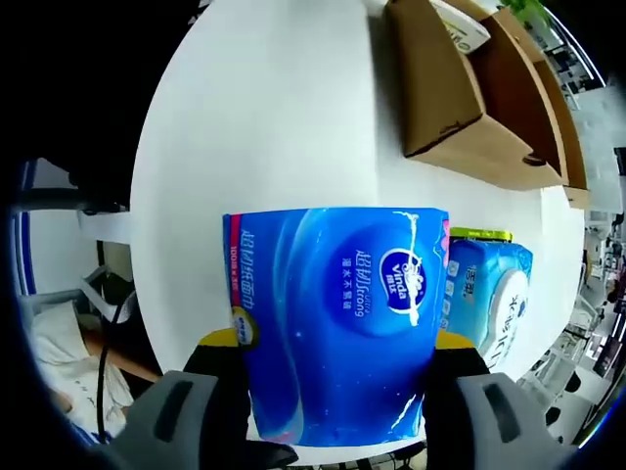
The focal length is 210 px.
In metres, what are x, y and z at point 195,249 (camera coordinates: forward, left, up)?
(0.140, 0.105, -0.007)

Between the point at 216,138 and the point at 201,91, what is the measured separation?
6.3 centimetres

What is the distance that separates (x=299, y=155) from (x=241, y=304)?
0.394 ft

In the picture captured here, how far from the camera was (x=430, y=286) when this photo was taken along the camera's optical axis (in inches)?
2.40

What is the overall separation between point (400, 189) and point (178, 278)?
201mm

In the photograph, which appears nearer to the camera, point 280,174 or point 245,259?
point 245,259

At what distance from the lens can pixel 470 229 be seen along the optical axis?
0.566 ft

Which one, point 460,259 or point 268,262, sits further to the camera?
point 460,259

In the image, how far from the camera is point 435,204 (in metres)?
0.166

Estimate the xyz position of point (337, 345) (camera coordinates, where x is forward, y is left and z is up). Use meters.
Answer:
(0.061, -0.004, -0.034)

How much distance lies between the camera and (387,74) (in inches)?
5.96

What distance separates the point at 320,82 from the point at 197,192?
14.1 cm

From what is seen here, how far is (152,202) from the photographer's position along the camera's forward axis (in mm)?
130

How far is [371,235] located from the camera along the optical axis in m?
0.060

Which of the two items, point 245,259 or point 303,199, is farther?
point 303,199

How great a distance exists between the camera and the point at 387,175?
0.158 meters

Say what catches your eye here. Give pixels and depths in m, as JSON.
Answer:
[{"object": "blue tissue pack", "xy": [338, 318], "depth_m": 0.060}, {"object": "shoe box", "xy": [460, 93], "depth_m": 0.081}]

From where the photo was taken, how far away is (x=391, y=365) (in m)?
0.061
